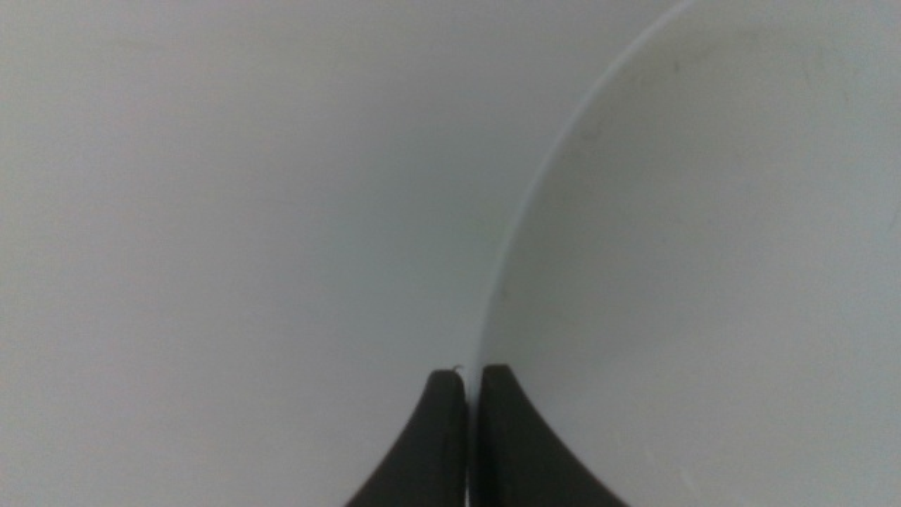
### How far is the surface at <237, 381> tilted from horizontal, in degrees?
0

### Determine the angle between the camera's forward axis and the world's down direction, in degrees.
17

